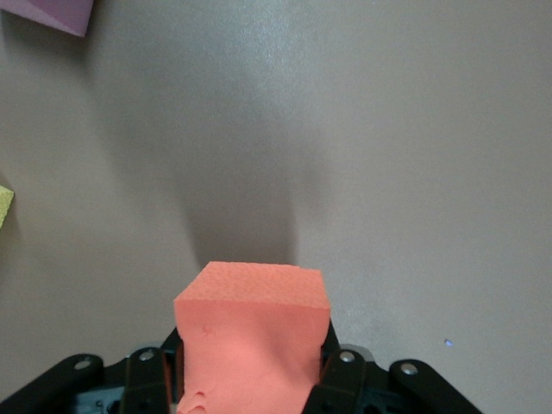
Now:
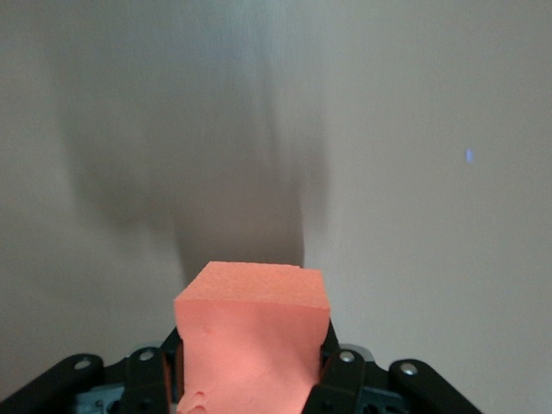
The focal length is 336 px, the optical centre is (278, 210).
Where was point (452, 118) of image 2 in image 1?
[426, 321]
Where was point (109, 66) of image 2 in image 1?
[155, 335]
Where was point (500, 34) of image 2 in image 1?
[451, 251]
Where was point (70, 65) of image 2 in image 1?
[129, 339]
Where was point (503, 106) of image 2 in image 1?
[469, 303]
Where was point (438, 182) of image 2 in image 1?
hidden
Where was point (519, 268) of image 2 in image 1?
out of view
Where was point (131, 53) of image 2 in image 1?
[168, 323]
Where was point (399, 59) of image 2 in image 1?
[369, 287]
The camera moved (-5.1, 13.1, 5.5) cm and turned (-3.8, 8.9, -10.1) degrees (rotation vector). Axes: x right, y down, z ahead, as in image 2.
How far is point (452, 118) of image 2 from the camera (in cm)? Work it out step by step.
Same point in image 1: (426, 321)
Lens distortion: small
Corrected for the turn = (426, 321) rotated by (3.8, -8.9, 10.1) degrees = (347, 310)
Parallax in y = 310 - 118 = 192 px
Pixels from centre = 310 - 210 = 100 px
Depth = (focal length * move down - pixels from centre * move ahead) / parallax = (336 * 13.1 - 100 * 5.5) / 192 = (4401.6 - 550) / 192 = 3851.6 / 192 = 20.1 cm
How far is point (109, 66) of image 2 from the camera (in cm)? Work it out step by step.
Same point in image 1: (155, 335)
Lens distortion: small
Corrected for the turn = (155, 335) rotated by (3.8, -8.9, 10.1) degrees = (75, 290)
Parallax in y = 290 - 66 = 224 px
Pixels from centre = 290 - 210 = 80 px
Depth = (focal length * move down - pixels from centre * move ahead) / parallax = (336 * 13.1 - 80 * 5.5) / 224 = (4401.6 - 440) / 224 = 3961.6 / 224 = 17.7 cm
